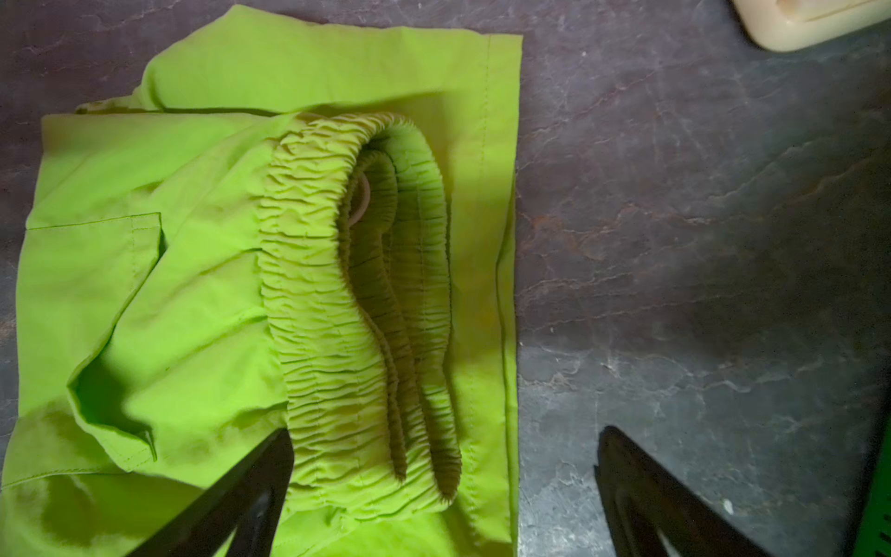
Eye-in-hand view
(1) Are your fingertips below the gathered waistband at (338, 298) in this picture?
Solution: yes
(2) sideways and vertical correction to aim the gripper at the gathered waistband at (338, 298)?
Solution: left: 3.7 cm, then up: 2.6 cm
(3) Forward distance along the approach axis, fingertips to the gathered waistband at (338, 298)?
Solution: around 4.0 cm
